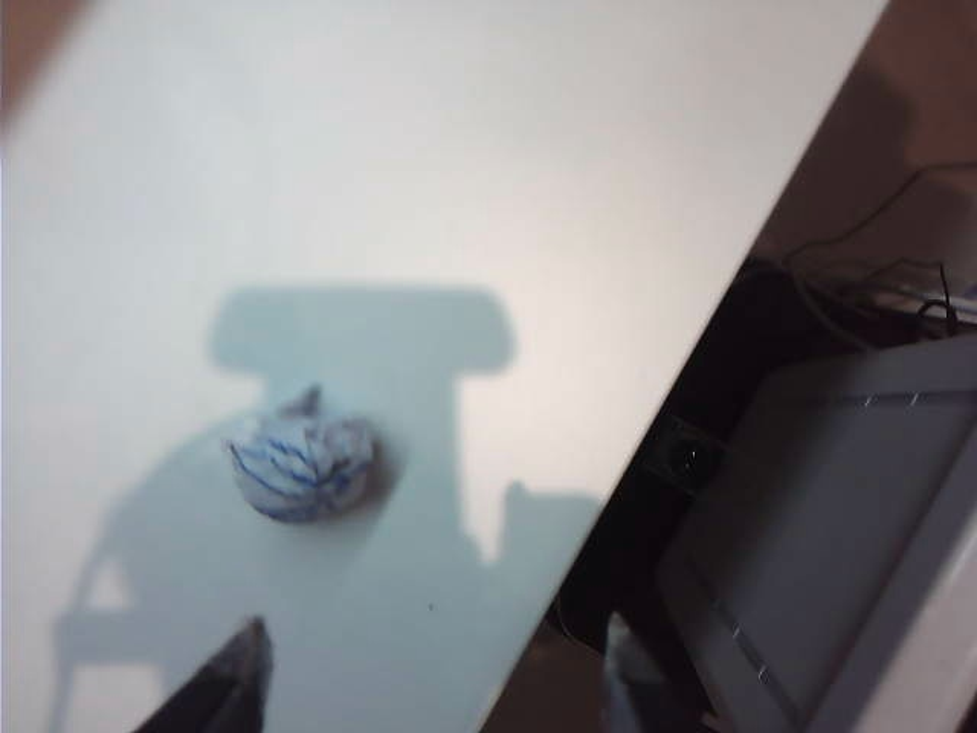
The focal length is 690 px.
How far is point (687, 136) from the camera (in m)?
0.22
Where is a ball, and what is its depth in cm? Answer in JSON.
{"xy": [304, 454], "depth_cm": 18.6}
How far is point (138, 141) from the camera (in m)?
0.21
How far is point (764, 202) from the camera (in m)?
0.22
